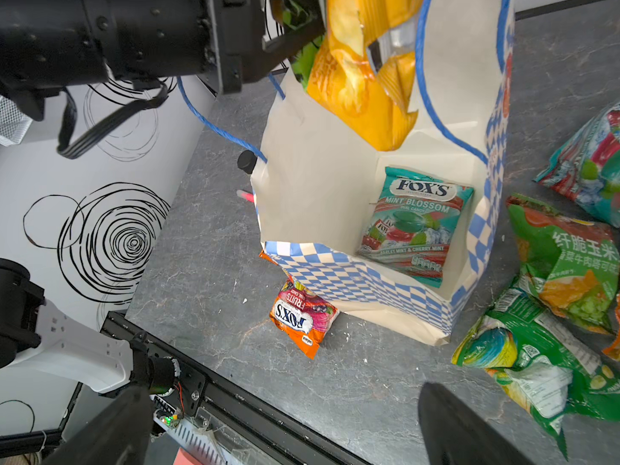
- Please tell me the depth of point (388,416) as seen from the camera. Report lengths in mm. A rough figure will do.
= 399
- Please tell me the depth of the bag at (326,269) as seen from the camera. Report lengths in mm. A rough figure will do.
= 260
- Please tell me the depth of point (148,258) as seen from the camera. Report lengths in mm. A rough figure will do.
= 815
